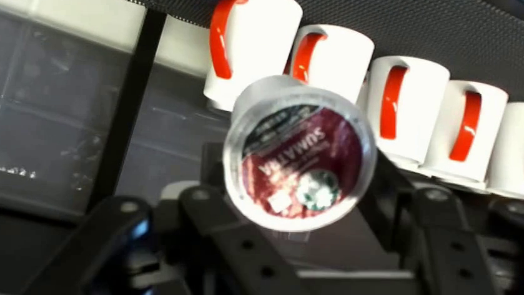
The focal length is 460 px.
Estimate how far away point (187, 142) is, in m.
0.603
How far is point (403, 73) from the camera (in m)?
0.492
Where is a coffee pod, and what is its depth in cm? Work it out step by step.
Position in the image: (300, 160)
Opposite edges: (227, 136), (370, 182)
Span in pixels = √((370 − 227)² + (182 − 136)²) = 150 px
True span ≈ 4.8 cm
Distance from the camera = focal length × true span / span in pixels = 460 × 4.8 / 150 = 14.7 cm
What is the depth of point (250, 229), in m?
0.101
